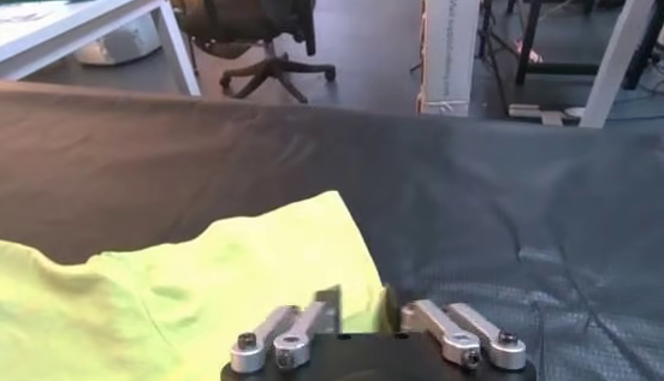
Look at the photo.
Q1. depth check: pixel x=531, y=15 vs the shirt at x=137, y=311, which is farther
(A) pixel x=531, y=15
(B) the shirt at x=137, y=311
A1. A

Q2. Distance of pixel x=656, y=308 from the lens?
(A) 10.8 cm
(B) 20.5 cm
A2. B

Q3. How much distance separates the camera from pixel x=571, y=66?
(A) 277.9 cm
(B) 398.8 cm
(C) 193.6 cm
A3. C

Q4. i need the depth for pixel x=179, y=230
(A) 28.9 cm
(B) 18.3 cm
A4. A

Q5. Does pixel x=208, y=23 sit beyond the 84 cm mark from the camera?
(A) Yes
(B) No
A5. A

